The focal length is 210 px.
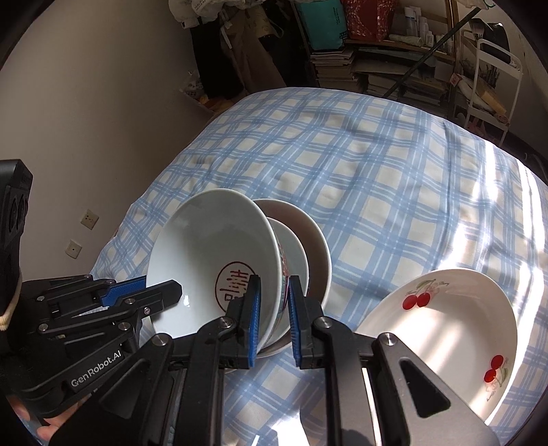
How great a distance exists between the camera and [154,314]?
12.8 cm

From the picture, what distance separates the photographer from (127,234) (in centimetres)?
34.9

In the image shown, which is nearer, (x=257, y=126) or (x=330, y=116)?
(x=330, y=116)

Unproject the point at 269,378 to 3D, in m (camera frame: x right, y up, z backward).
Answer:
(-0.004, -0.148, -0.169)

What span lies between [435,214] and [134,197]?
126.7 cm

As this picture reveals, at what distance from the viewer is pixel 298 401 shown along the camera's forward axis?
15.1 centimetres

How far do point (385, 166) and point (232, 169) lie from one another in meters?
0.22

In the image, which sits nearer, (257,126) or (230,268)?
(230,268)

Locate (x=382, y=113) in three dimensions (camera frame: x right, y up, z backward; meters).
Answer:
(0.182, 0.191, -0.283)

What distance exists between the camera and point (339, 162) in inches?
10.16

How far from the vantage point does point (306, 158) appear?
280mm

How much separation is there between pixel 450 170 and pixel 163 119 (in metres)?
1.22

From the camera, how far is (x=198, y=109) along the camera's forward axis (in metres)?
1.05

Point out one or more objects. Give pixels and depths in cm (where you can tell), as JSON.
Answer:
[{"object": "white metal cart", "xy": [493, 89]}, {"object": "seal bowl", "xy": [212, 261], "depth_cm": 16.0}]

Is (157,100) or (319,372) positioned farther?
(157,100)

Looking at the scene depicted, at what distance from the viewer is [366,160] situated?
243 mm

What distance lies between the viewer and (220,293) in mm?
155

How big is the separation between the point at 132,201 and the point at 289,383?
1.20 metres
